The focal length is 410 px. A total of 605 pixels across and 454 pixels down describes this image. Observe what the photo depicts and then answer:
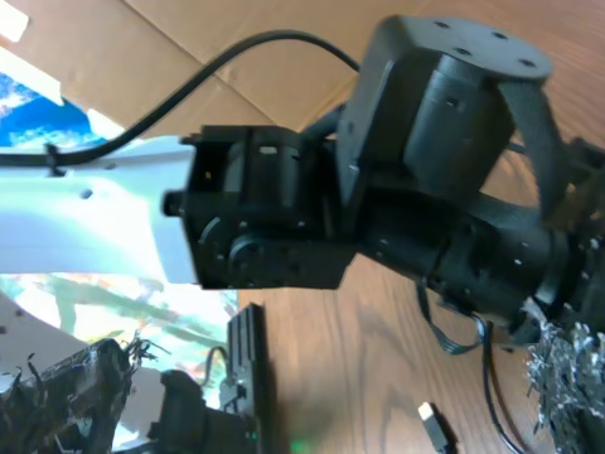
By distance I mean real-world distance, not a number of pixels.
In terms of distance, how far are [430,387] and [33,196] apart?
338mm

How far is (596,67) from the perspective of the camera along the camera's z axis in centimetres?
39.9

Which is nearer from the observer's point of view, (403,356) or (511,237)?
(511,237)

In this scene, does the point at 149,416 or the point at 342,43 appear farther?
the point at 342,43

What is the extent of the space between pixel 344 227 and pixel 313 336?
366 mm

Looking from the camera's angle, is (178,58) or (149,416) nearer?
(149,416)

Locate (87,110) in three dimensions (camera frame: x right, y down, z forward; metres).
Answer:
(-0.413, -0.225, 0.799)

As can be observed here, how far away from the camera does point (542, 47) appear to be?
46.6 centimetres

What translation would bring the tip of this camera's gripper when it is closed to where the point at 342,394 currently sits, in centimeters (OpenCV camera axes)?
(3.9, 14.5, 34.3)

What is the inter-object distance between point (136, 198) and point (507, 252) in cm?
16.4

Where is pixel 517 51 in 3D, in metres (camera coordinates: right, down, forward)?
(0.081, -0.067, 0.150)

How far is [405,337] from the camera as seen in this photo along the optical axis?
41.4 cm

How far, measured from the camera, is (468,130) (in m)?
0.14

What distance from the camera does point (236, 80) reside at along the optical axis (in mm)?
778

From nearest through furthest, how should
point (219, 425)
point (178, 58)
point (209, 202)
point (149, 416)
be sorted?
point (209, 202)
point (149, 416)
point (219, 425)
point (178, 58)

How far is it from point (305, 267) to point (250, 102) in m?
0.69

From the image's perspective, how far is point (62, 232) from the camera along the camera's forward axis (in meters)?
0.18

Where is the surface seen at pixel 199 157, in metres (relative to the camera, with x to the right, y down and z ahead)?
(-0.048, -0.033, 0.193)

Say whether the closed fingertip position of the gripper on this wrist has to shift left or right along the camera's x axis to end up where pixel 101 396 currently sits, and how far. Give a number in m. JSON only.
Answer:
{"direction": "left", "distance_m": 0.047}

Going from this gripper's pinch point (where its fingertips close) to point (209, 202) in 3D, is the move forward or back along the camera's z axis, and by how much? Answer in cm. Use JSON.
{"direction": "forward", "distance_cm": 7.6}

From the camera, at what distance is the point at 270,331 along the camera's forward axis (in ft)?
1.94

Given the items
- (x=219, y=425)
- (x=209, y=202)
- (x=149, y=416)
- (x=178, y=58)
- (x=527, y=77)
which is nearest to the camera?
(x=527, y=77)

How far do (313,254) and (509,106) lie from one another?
0.10 metres

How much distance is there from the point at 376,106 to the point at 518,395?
0.28 m

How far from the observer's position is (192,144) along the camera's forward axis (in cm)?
19.8

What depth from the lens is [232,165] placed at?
0.19 m

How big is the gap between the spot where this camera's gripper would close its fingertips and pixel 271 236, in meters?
0.09
